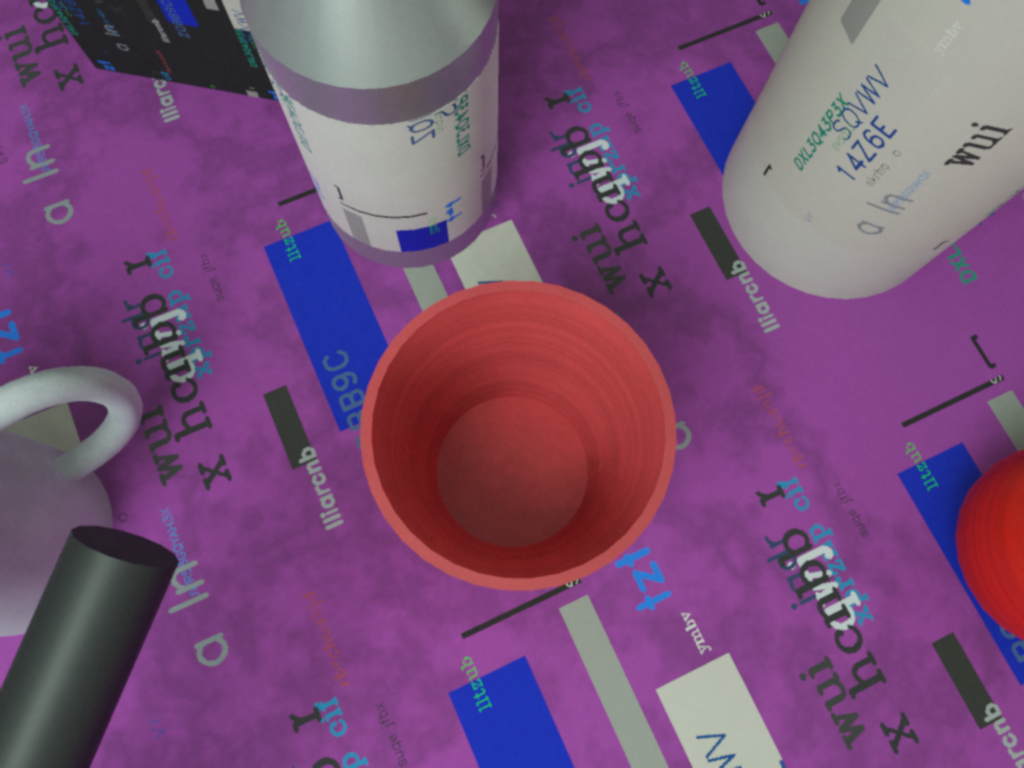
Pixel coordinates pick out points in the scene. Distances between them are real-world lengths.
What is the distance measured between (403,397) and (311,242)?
104mm

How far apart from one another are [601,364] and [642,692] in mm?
114

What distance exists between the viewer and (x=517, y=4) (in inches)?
13.49

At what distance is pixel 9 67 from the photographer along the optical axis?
1.078 feet

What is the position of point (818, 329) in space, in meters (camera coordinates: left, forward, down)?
(-0.117, 0.307, -0.021)

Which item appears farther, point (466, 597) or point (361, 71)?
point (466, 597)

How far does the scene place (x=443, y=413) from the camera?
0.906 feet

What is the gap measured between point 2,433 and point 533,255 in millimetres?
187

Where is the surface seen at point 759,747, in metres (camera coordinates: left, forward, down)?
(-0.082, 0.268, 0.121)

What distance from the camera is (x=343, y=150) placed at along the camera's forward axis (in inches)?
9.14

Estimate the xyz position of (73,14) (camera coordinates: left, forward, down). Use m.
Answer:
(0.161, 0.296, -0.136)

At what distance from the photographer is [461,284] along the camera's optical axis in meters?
0.31

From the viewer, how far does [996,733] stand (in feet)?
0.89

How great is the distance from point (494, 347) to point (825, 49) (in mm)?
128

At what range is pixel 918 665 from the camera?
0.905 ft

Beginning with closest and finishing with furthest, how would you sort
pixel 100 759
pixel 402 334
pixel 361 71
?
pixel 361 71 < pixel 402 334 < pixel 100 759

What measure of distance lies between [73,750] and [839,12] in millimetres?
250

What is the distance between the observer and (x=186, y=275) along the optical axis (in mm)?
307

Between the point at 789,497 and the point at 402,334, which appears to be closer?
the point at 402,334

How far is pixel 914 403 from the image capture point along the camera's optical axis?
30.0cm

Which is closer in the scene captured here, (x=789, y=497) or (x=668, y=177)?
(x=789, y=497)

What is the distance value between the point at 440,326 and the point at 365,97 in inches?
2.54

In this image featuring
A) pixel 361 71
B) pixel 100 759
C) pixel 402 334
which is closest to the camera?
pixel 361 71
